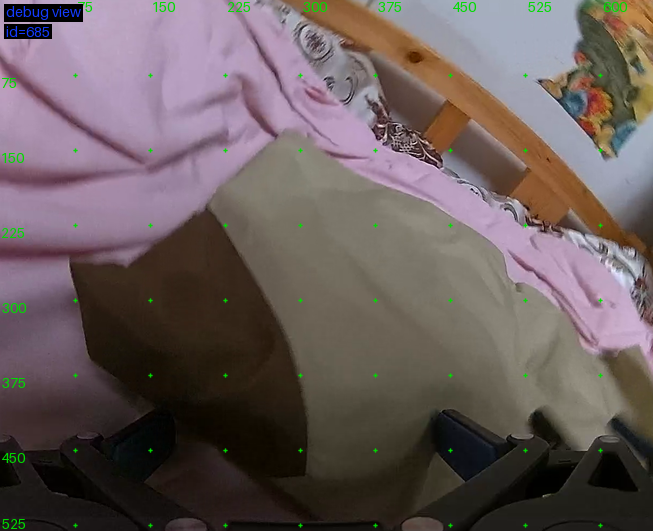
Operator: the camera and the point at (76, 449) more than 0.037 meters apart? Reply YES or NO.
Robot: YES
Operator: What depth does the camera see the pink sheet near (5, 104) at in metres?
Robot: 0.130 meters
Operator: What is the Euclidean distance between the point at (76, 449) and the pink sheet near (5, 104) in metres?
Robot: 0.159 meters
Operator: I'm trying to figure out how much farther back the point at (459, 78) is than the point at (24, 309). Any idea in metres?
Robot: 0.444 meters
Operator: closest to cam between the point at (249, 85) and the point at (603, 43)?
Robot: the point at (249, 85)
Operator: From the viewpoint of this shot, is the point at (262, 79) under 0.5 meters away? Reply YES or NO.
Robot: YES
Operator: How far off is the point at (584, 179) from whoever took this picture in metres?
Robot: 0.693 meters
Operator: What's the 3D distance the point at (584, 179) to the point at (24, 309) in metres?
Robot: 0.883 meters
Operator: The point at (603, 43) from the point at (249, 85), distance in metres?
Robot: 0.682 meters
